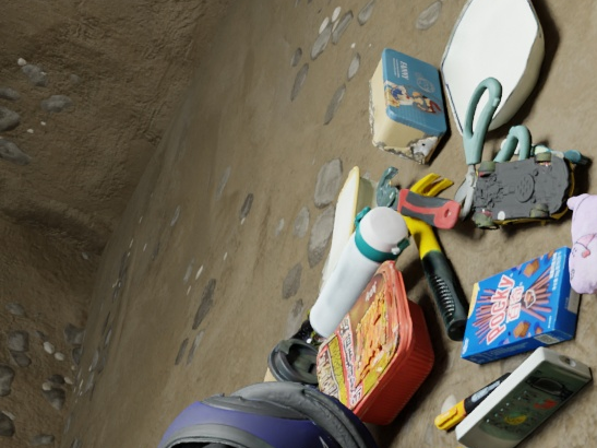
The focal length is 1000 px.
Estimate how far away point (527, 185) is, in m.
1.01
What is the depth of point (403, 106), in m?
1.32
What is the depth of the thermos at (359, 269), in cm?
126.6
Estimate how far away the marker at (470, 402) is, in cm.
101.2
